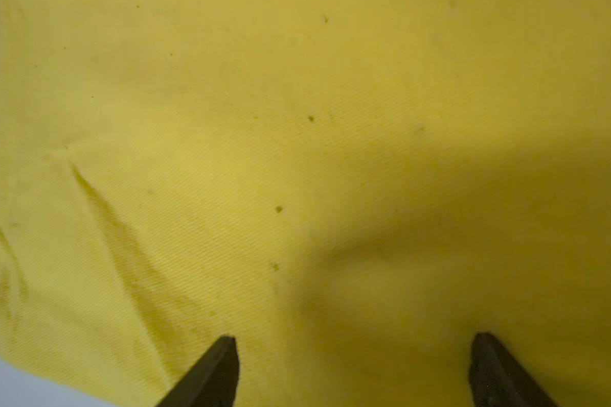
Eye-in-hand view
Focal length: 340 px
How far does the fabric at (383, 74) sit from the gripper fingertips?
Around 79 millimetres
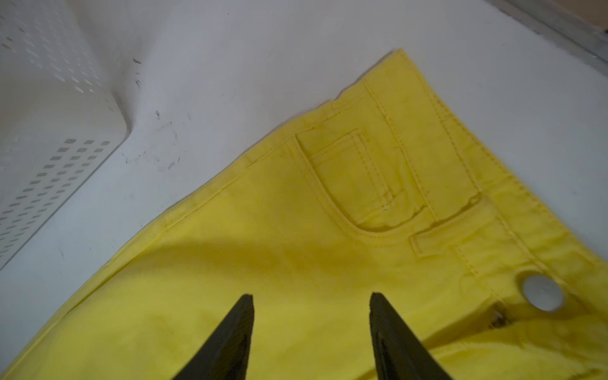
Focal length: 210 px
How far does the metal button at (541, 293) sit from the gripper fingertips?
Around 148 millimetres
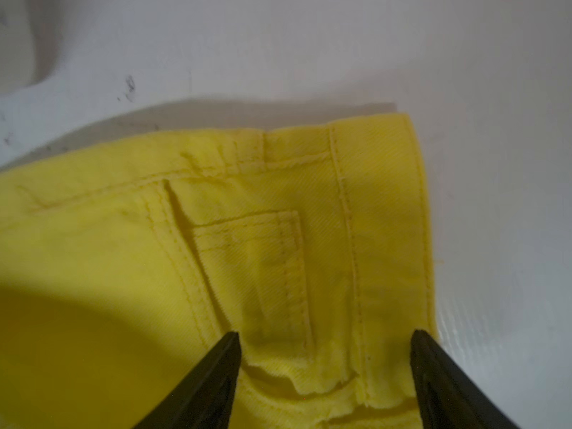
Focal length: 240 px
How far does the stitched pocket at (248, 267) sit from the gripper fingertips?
Around 42 millimetres
